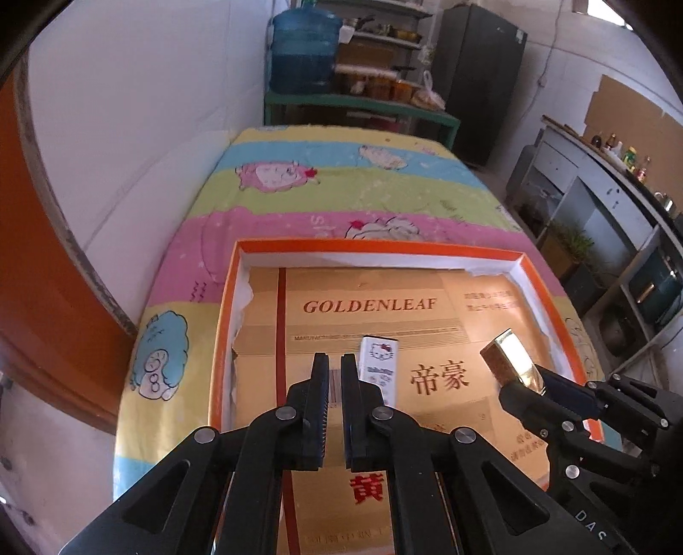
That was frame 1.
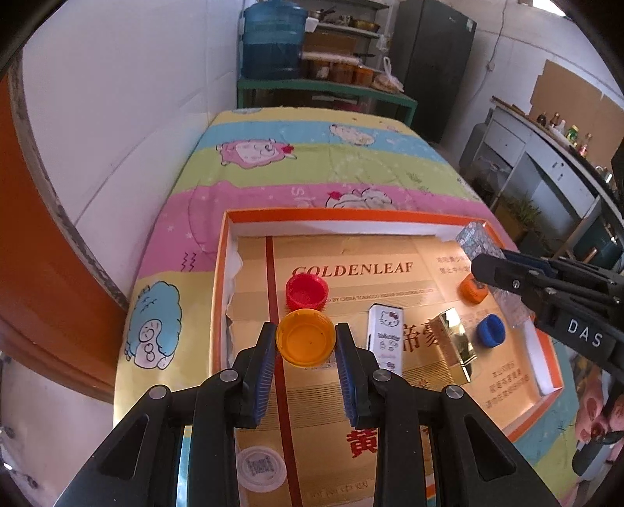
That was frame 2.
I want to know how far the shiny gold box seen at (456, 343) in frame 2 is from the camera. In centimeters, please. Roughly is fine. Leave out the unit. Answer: 15
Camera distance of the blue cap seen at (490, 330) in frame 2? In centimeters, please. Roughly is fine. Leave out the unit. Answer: 17
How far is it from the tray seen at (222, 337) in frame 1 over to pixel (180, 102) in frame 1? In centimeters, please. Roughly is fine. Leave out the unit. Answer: 30
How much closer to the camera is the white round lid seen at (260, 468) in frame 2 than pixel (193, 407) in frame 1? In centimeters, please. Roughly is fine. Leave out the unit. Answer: 4
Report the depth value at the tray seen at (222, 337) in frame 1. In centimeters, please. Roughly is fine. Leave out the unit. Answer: 15
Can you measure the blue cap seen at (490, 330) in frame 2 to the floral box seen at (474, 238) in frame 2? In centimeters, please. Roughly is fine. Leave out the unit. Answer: 10
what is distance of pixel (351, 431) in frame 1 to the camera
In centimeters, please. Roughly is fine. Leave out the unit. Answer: 7
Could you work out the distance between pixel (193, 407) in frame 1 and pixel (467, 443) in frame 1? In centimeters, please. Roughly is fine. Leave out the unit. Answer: 16
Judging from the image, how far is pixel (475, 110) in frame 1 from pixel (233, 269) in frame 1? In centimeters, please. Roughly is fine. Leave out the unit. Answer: 229
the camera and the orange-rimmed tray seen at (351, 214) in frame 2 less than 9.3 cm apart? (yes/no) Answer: no
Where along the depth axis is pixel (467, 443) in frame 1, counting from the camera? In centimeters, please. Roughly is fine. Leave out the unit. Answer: 6
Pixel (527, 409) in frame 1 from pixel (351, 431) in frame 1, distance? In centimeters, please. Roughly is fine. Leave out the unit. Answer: 10
